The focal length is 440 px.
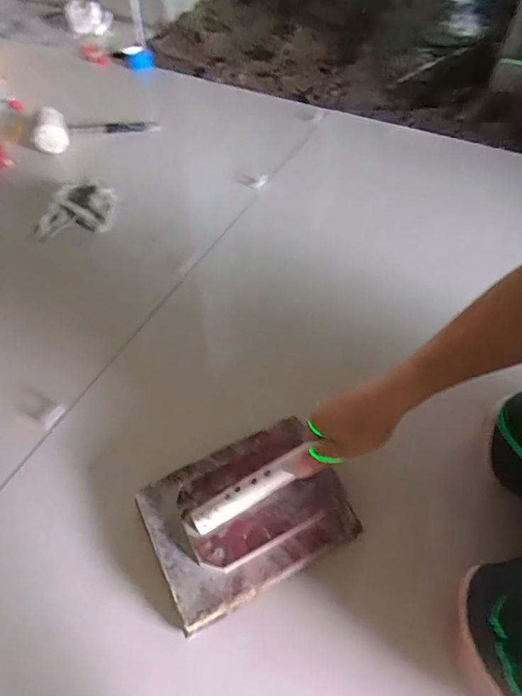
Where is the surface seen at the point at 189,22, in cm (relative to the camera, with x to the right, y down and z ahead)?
(-24.9, -114.0, 152.3)

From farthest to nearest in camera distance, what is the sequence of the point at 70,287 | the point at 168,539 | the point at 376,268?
the point at 376,268
the point at 70,287
the point at 168,539

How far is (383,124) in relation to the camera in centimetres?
127.9

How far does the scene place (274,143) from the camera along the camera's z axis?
1.476 m

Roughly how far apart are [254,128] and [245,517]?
1332mm

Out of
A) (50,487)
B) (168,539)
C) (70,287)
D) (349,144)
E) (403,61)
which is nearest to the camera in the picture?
(168,539)

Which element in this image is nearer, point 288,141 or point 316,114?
point 316,114

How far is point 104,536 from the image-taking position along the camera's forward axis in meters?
0.556

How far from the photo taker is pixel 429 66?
164.9 centimetres

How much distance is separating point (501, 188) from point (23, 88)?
147.3 centimetres

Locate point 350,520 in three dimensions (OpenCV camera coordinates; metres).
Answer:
(0.103, 0.199, 0.501)

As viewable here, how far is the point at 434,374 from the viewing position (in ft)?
1.423

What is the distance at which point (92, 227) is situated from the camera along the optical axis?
0.840 m

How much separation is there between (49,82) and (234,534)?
1.569 metres

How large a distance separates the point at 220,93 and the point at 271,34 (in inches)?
18.56

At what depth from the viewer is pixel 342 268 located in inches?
39.76

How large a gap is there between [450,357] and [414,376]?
0.128ft

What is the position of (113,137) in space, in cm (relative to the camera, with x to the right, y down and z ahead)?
(-35.8, -51.4, 106.0)

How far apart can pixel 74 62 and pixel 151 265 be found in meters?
0.993

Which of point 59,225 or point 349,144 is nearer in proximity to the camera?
point 59,225

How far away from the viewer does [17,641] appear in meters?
0.426

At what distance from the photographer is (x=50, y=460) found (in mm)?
581

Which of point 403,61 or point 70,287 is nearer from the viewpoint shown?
point 70,287
